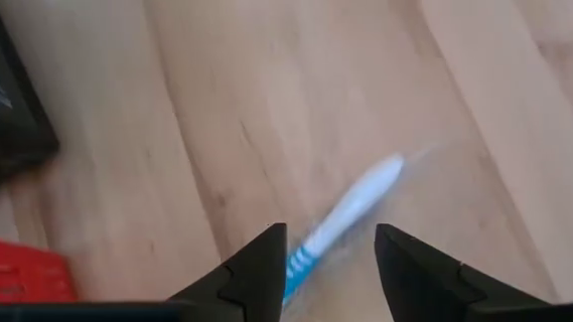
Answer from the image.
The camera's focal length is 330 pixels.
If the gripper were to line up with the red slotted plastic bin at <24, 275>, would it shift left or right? left
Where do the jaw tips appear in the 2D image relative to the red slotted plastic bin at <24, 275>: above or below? above
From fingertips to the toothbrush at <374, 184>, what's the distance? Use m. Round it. 0.05 m
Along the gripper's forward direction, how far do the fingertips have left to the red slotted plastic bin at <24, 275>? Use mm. 10 mm
